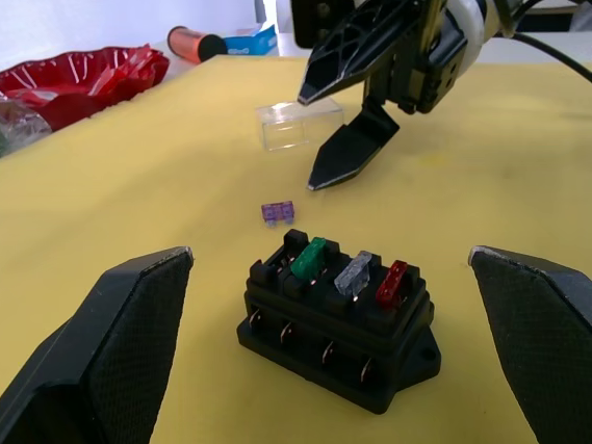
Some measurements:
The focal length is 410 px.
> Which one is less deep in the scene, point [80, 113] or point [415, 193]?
point [415, 193]
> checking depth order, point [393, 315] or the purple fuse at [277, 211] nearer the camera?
point [393, 315]
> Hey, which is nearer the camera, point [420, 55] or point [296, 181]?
point [420, 55]
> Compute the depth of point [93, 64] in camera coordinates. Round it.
23 in
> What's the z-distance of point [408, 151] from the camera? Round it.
12 in
